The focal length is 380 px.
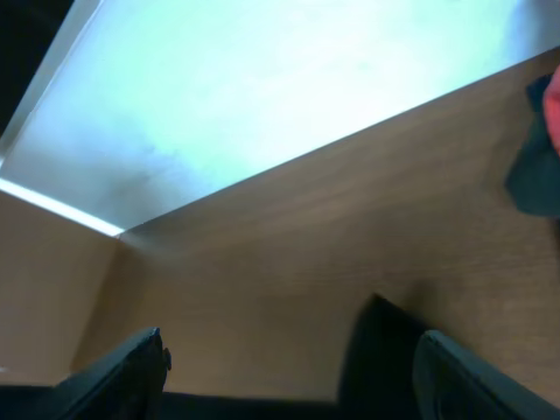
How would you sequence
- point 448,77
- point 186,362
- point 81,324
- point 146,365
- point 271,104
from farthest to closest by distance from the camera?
point 81,324
point 186,362
point 271,104
point 448,77
point 146,365

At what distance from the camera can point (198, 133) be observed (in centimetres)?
67.3

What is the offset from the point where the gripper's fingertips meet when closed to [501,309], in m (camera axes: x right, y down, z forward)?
(0.194, 0.054, 0.233)

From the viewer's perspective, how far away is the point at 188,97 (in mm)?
593

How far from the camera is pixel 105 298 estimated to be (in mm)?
1052

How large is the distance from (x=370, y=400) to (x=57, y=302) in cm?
96.4

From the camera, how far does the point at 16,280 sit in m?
0.991

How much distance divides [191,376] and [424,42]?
0.584 meters

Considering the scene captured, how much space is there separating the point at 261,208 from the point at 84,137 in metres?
0.385

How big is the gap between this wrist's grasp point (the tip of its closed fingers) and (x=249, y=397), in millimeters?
460

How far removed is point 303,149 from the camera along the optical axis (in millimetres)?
659

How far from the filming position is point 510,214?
35.9 centimetres

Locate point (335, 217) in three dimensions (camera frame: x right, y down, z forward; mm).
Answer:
(79, 11, 536)

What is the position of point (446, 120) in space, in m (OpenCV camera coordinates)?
(0.209, -0.112, 0.468)

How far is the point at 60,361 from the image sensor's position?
101.7cm

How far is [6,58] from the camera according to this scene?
0.732m

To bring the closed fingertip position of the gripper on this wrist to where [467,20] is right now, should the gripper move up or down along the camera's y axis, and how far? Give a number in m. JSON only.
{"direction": "up", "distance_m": 0.239}

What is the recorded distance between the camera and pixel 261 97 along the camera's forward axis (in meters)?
0.563

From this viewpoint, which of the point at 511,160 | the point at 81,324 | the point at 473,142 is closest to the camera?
the point at 511,160

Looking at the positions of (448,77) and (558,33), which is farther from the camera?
(448,77)

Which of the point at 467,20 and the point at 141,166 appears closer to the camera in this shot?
the point at 467,20

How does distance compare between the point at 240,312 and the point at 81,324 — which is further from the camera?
the point at 81,324

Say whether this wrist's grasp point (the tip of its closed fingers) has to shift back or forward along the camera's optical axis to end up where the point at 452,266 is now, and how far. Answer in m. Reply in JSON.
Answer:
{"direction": "forward", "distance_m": 0.284}

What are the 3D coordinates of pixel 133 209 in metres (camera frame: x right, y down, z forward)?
(-0.395, -0.002, 1.032)

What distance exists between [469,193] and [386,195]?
10.7 centimetres

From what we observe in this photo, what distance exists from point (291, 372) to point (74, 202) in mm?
869

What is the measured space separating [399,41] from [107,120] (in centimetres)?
51.6
